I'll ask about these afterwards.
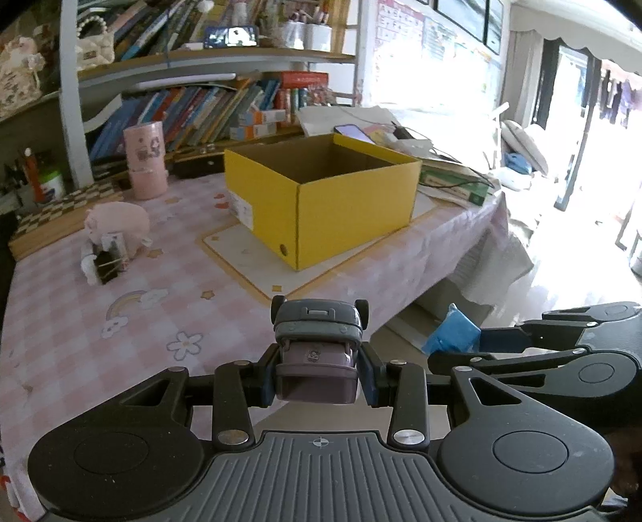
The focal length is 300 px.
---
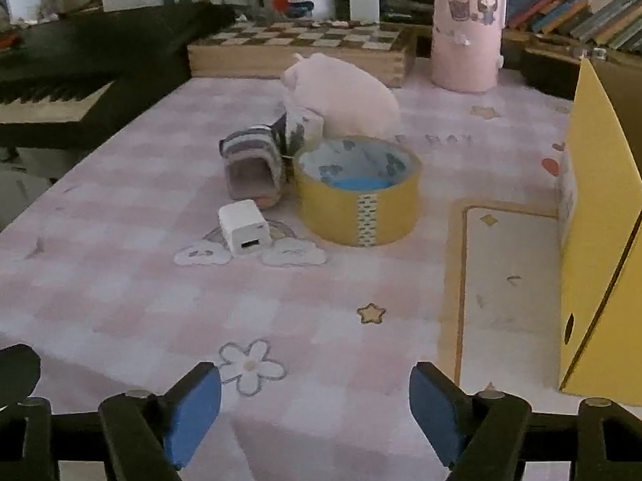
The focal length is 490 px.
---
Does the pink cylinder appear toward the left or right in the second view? right
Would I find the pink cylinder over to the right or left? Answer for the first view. left
